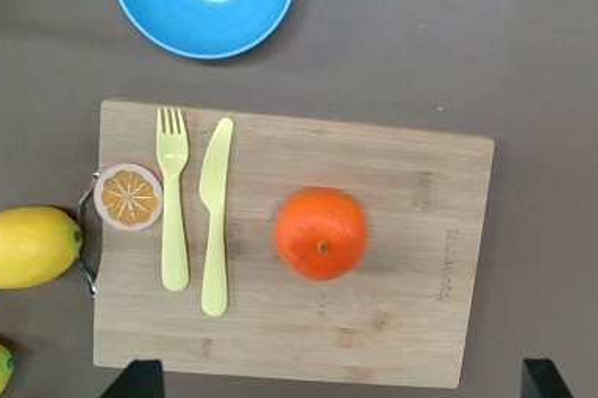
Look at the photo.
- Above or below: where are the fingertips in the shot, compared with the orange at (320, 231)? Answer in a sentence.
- In the shot, the fingertips are below the orange at (320, 231).
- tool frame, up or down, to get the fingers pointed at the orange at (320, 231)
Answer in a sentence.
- To aim directly at the orange at (320, 231), the end effector must shift, in its own frame, down.
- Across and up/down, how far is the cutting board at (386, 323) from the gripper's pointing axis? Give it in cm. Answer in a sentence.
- It's 1.3 centimetres to the right and 13.4 centimetres down.
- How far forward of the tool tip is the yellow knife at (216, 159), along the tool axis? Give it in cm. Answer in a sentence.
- That'd be 34.5 centimetres.
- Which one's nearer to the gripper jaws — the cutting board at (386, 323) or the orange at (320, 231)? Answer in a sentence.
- It's the orange that's closer.
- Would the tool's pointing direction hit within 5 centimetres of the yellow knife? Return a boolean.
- False
